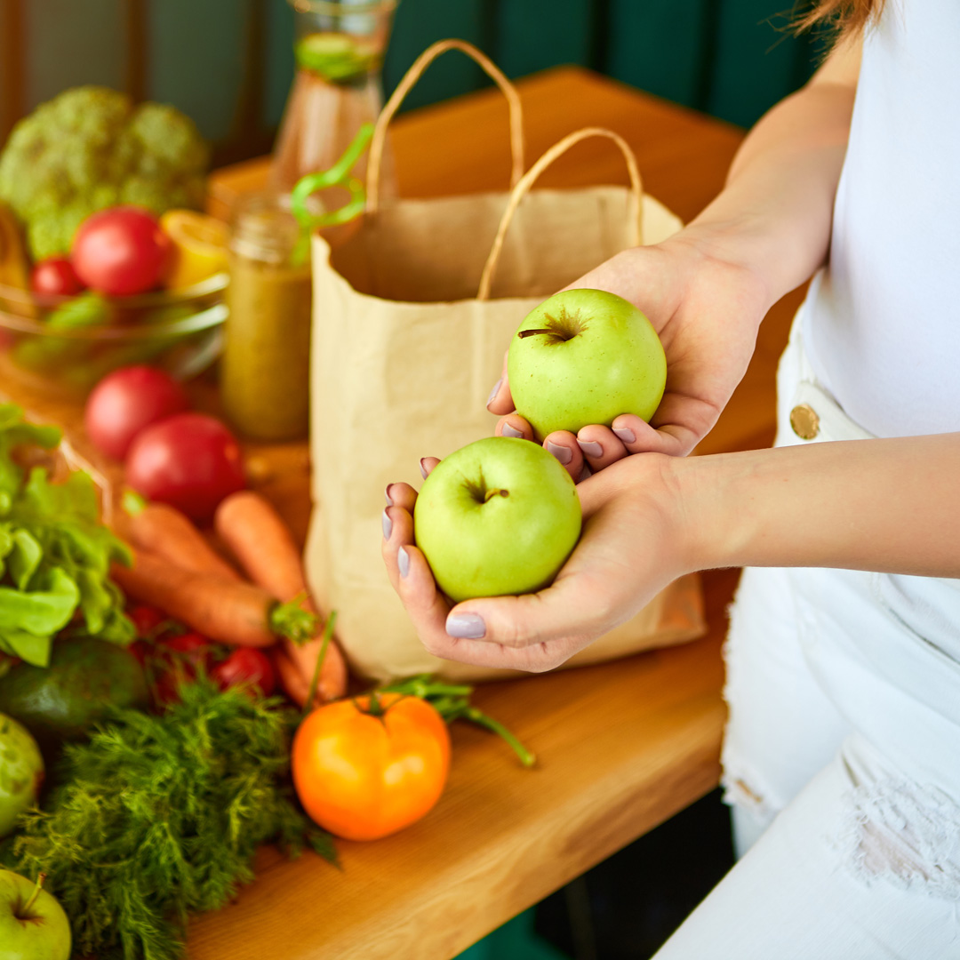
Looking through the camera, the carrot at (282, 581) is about 100.8 centimetres away.
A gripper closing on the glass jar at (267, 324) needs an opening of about 5.1 centimetres.
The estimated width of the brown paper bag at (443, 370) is 24.8 centimetres.
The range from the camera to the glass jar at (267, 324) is 107.5 centimetres.
